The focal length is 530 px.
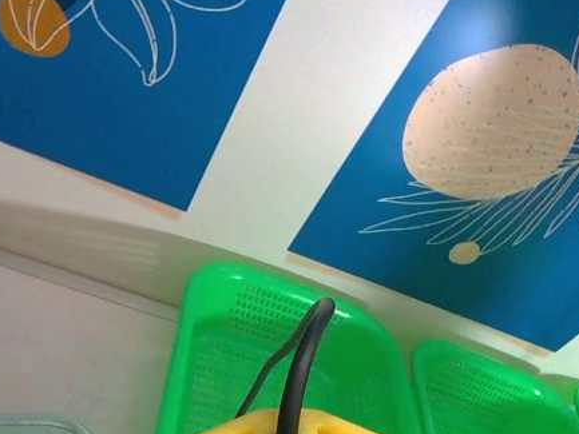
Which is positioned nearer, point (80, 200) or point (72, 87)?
point (72, 87)

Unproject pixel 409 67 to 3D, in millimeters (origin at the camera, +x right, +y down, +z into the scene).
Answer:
(109, -135, 485)

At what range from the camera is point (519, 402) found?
703 millimetres

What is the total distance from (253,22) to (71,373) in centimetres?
37.7

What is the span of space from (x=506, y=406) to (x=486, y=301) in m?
0.17

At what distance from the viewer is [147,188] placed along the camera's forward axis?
56.0 cm

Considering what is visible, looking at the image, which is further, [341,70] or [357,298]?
[357,298]

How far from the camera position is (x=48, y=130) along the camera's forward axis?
51.8cm

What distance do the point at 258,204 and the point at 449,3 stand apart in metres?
0.27

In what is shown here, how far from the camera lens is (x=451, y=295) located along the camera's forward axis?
0.66m

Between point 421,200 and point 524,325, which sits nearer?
point 421,200

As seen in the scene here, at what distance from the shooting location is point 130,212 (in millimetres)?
579

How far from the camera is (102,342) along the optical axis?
554 millimetres

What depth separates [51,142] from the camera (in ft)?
1.73

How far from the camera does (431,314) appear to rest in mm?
676

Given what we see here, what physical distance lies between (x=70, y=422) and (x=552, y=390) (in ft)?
2.02

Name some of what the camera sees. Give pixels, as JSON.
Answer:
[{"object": "black cable", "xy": [301, 358]}]

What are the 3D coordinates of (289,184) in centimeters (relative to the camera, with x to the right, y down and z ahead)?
(0.0, -3.3, 55.9)
